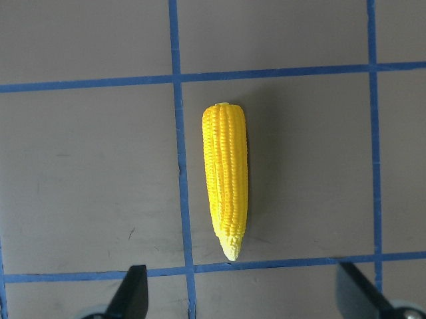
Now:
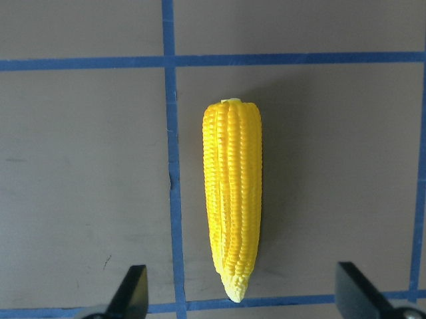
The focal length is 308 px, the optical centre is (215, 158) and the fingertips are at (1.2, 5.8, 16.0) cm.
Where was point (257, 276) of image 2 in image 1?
[249, 243]
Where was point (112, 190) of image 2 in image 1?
[135, 176]
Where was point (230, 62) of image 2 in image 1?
[221, 78]
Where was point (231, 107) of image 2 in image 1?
[221, 107]
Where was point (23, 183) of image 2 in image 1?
[68, 172]
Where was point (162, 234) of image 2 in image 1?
[174, 211]
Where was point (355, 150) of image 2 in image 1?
[321, 140]
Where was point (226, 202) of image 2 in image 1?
[220, 178]
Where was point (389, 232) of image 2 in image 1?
[354, 206]
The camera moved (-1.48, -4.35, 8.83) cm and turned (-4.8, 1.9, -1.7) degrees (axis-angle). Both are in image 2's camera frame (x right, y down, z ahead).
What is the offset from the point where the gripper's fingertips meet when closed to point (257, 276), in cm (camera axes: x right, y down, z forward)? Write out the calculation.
Same point in image 1: (249, 243)
Lens distortion: small
Corrected for the turn = (249, 243) rotated by (4.8, -1.9, 1.7) degrees = (236, 216)
Parallax in y = 216 − 276 = -60 px
Pixels from centre = 216 − 158 = 58 px
Depth = (focal length × move down − pixels from centre × move ahead) / parallax = (308 × (-4.35) − 58 × 8.83) / (-60) = (-1339.8 − 512.14) / (-60) = -1851.94 / (-60) = 30.9 cm
Right of the camera = (x − centre x) × depth / focal length = (257 − 215) × 30.9 / 308 = 4.2 cm
Down from the camera = (y − centre y) × depth / focal length = (276 − 158) × 30.9 / 308 = 11.8 cm
Offset = (right, down, depth) − fingertips = (4.2, 11.8, 30.9) − (1.2, 5.8, 16.0) = (3.0, 6.0, 14.9) cm
Between the fingers? no
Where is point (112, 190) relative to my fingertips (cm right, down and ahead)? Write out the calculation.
Same point in image 1: (135, 176)
Lens distortion: small
Corrected for the turn = (135, 176) rotated by (4.8, -1.9, 1.7) degrees = (124, 148)
Parallax in y = 148 − 190 = -42 px
Pixels from centre = 148 − 158 = -10 px
Depth = (focal length × move down − pixels from centre × move ahead) / parallax = (308 × (-4.35) − (-10) × 8.83) / (-42) = (-1339.8 − (-88.3)) / (-42) = -1251.5 / (-42) = 29.8 cm
Right of the camera = (x − centre x) × depth / focal length = (112 − 215) × 29.8 / 308 = -10.0 cm
Down from the camera = (y − centre y) × depth / focal length = (190 − 158) × 29.8 / 308 = 3.1 cm
Offset = (right, down, depth) − fingertips = (-10.0, 3.1, 29.8) − (1.2, 5.8, 16.0) = (-11.2, -2.7, 13.8) cm
Between the fingers? no
